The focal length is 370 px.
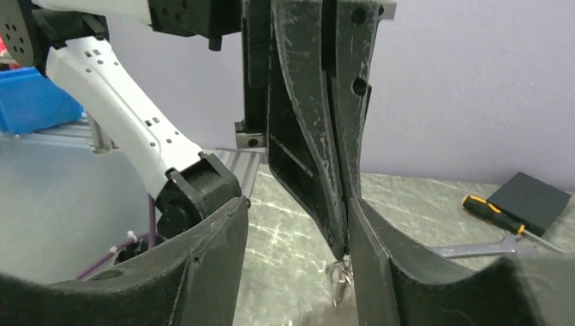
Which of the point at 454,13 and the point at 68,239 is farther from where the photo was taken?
the point at 454,13

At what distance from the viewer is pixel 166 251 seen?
0.09 meters

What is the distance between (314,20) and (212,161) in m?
0.29

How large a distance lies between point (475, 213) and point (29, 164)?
0.78m

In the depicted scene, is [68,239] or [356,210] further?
[68,239]

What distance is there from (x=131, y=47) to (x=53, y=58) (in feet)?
0.82

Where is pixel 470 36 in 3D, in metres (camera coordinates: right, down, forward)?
(0.305, -0.211, 0.596)

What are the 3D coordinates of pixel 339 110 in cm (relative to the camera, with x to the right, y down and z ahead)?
(2.5, -2.5, 17.5)

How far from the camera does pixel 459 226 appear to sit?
1.960ft

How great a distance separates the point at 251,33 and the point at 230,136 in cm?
56.4

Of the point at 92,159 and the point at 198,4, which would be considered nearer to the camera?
the point at 198,4

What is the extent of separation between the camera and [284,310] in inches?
17.60

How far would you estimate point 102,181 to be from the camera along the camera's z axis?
64.2cm

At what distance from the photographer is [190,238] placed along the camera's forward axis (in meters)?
0.10

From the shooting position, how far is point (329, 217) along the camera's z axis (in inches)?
6.88

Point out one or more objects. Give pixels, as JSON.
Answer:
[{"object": "silvery glint", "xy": [339, 270]}]

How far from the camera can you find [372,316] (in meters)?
0.09

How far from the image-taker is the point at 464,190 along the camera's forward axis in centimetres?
68.9
